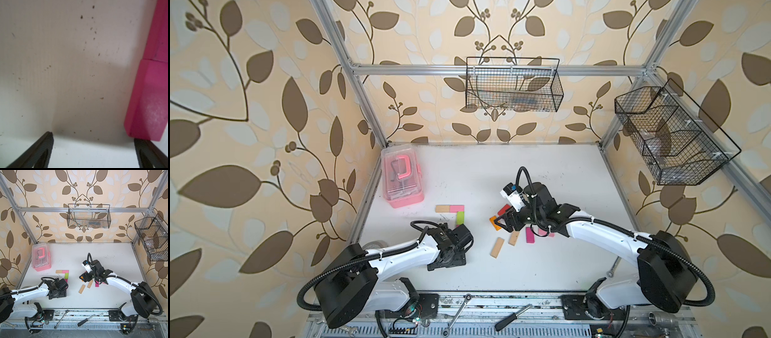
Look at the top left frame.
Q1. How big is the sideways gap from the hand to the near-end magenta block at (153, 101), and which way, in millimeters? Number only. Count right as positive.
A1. +47

